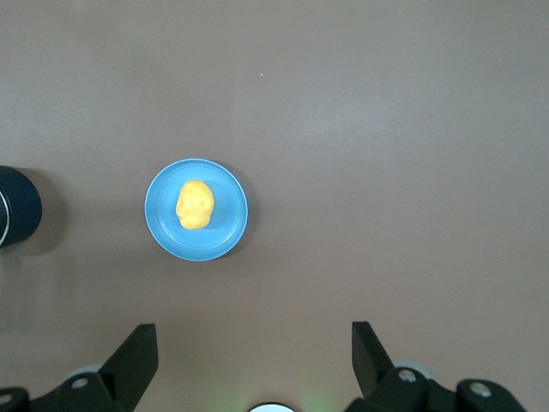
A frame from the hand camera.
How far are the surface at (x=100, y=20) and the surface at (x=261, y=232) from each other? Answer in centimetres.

49.4 centimetres

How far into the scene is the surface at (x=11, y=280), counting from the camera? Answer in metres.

0.683 metres

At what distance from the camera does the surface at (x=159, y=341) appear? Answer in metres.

0.693 metres

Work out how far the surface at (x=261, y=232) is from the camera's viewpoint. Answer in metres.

0.654 metres

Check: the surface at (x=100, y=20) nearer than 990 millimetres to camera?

yes

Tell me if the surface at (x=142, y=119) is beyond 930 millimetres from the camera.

no

